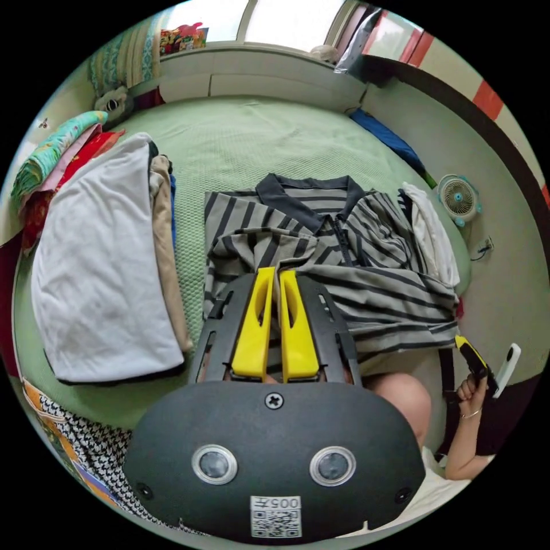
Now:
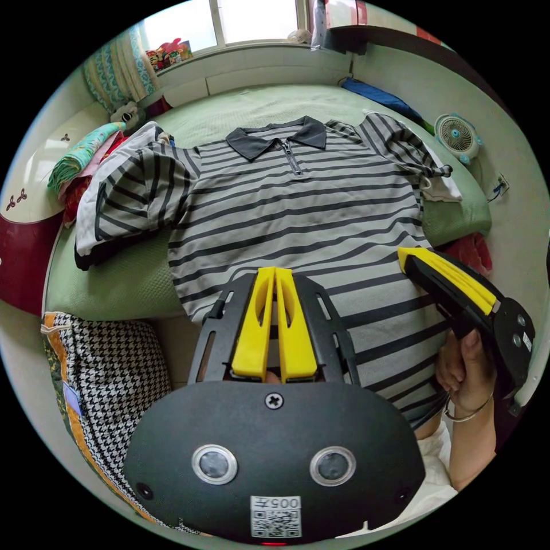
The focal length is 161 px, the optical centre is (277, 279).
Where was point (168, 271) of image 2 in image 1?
hidden
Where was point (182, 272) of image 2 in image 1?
hidden
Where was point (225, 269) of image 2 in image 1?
hidden
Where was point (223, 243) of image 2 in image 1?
hidden
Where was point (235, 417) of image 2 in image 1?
on the gripper
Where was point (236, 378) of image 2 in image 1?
on the gripper
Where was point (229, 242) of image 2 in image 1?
hidden
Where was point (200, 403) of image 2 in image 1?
on the gripper
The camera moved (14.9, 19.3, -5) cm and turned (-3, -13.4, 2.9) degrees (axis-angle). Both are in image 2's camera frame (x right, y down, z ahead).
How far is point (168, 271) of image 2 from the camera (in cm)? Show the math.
In image 1: hidden, so can't triangulate
Estimated depth ~ 23.7 cm
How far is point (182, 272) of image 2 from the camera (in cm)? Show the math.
In image 1: hidden, so can't triangulate
Estimated depth ~ 23.1 cm
